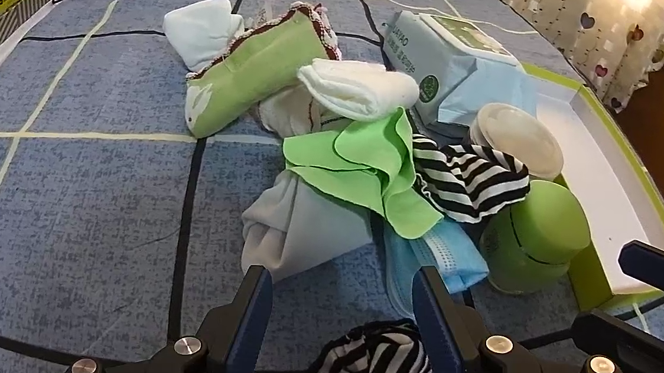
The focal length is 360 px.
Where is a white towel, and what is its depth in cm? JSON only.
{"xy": [363, 91], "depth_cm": 17.1}
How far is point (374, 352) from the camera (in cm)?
15.1
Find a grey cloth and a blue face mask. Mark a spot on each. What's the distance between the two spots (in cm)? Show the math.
Grey cloth: pixel (293, 230), depth ≈ 16.3 cm
Blue face mask: pixel (448, 249), depth ≈ 16.9 cm
Gap in the image plane ≈ 7.4 cm
Depth gap = 16.9 − 16.3 = 0.6 cm
Distance = √(gap in the image plane² + depth gap²) = √(7.4² + 0.6²) = 7.4 cm
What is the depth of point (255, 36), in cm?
21.9
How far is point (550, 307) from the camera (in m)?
0.205
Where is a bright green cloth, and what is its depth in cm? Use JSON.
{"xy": [363, 163], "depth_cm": 18.0}
